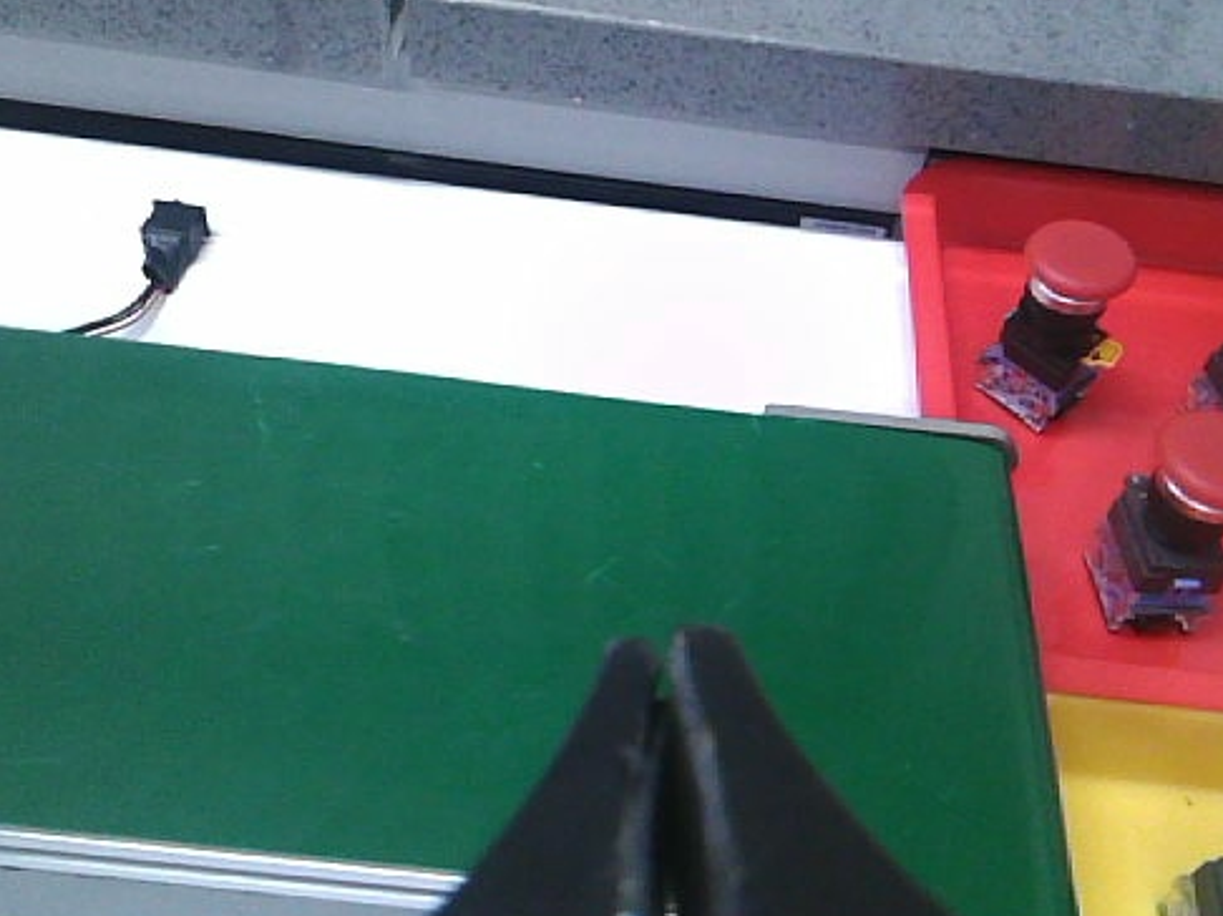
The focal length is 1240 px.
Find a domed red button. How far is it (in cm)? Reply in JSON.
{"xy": [1080, 260], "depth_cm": 42.7}
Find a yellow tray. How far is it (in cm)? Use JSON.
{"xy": [1171, 788], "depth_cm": 38.1}
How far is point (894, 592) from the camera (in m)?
0.342
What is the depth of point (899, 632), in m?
0.334
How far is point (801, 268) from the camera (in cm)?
53.2
